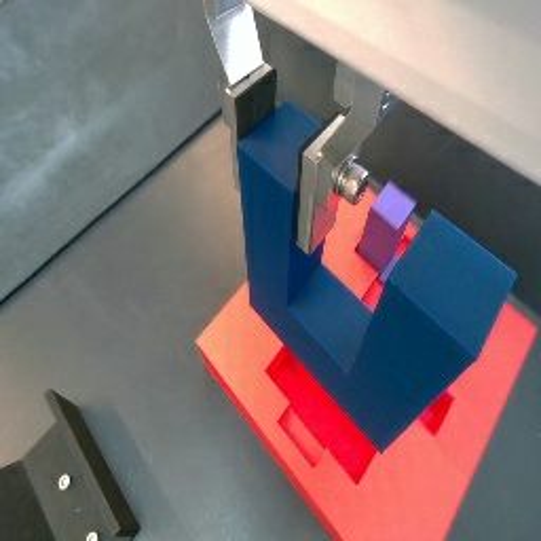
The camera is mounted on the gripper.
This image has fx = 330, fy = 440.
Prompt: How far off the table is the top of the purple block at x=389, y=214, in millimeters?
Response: It reaches 108 mm.

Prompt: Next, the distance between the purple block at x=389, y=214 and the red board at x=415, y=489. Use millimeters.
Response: roughly 172 mm

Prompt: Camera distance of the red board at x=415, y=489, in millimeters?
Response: Close to 258 mm.

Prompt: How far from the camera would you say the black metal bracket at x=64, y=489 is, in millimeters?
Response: Looks like 307 mm.

